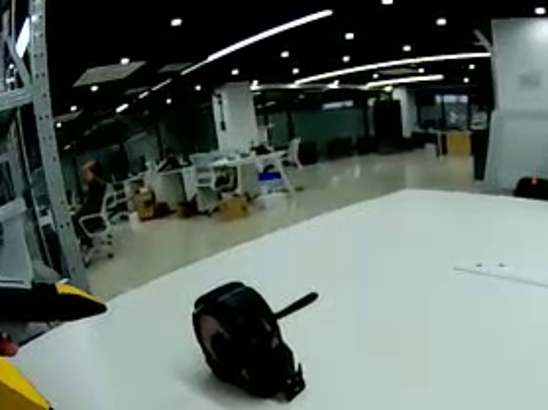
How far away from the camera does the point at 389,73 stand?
5692mm

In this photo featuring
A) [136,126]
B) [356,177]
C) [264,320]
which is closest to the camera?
[264,320]

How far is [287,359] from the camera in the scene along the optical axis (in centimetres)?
32.2

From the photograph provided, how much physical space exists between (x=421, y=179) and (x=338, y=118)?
169.9 centimetres

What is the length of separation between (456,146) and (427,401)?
565.1 centimetres

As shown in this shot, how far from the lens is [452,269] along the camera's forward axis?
52.6cm

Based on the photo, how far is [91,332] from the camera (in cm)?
53.9

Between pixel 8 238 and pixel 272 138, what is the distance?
5.136 m

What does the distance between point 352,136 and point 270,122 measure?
1202 mm

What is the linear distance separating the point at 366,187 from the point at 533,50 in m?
2.840

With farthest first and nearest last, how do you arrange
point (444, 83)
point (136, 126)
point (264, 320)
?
point (136, 126), point (444, 83), point (264, 320)

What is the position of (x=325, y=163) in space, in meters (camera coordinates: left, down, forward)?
(-0.674, -0.571, 5.649)

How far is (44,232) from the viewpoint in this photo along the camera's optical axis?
1.414 meters

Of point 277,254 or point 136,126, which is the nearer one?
point 277,254

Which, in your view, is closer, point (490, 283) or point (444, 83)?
point (490, 283)

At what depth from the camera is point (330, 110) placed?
5897 millimetres

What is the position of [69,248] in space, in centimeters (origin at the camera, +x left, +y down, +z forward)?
(55.0, 8.0, 102.4)

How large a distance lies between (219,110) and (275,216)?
8.164 ft

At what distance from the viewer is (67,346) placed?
506 mm

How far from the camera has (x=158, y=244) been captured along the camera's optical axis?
429.7 centimetres

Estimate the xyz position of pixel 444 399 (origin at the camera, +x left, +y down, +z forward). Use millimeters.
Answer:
(-127, 142, 266)

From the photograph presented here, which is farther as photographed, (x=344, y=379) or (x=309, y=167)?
(x=309, y=167)

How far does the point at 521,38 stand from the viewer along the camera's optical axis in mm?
4350
